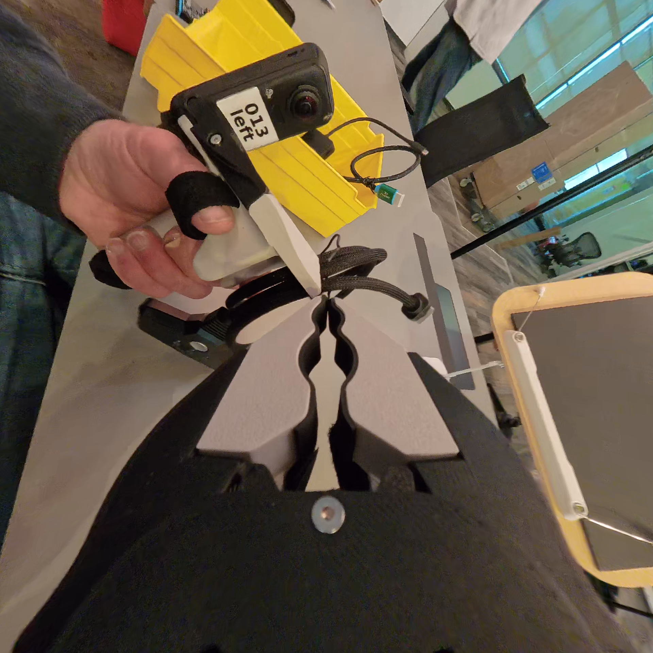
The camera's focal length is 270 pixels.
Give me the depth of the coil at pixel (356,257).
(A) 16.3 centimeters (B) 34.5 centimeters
A

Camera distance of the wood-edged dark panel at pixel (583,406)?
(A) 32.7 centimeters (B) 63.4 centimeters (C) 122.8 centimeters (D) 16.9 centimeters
A

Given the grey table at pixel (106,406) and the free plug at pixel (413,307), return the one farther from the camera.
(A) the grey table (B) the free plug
A

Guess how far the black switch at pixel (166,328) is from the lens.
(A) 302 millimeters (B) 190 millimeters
B

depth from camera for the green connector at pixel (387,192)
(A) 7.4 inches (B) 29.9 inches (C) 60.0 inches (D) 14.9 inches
D

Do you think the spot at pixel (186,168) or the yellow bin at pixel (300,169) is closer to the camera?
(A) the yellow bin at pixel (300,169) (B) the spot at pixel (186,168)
B

